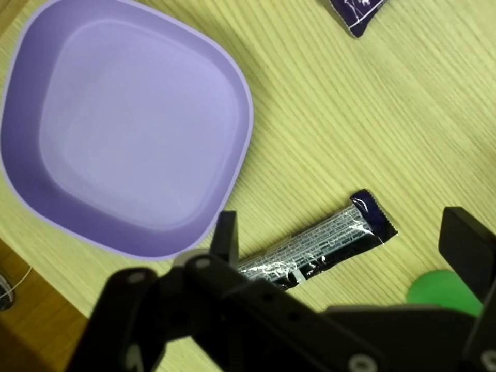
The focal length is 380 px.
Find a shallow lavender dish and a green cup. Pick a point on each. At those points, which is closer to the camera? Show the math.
Shallow lavender dish: pixel (140, 124), depth ≈ 30.7 cm
Green cup: pixel (443, 291), depth ≈ 27.7 cm
Comparison: 27.7 < 30.7
Closer: green cup
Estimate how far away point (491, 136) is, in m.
0.288
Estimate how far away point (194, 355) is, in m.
0.359
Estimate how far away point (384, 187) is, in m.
0.304
